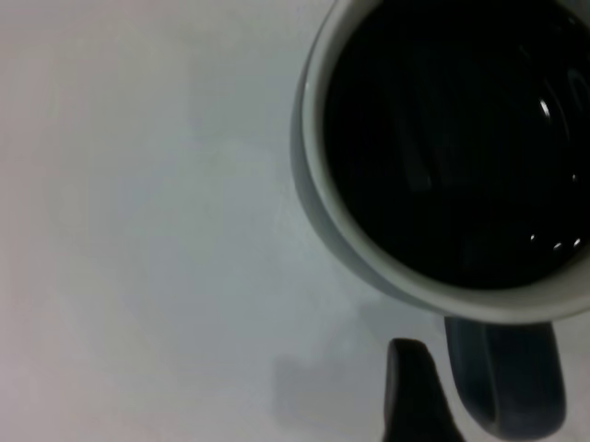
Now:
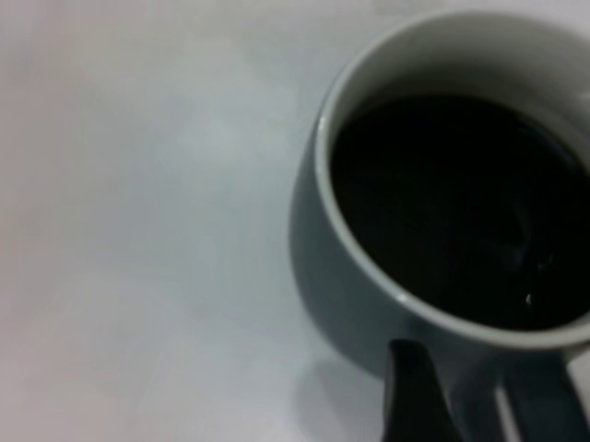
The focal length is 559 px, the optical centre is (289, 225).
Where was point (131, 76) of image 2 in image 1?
out of view
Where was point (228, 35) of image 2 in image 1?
out of view
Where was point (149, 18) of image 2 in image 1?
out of view
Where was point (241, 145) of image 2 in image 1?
out of view
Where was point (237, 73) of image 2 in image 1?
out of view
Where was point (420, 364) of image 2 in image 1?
on the gripper
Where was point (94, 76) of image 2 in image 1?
out of view
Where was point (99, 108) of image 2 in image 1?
out of view
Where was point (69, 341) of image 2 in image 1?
out of view
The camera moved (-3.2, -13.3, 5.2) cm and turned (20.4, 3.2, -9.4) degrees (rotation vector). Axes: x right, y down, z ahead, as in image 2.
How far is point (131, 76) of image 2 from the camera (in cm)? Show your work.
Same point in image 1: out of view, so can't triangulate
Depth ~ 23.7 cm
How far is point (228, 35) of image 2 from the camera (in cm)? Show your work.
Same point in image 1: out of view, so can't triangulate
Depth ~ 24.5 cm
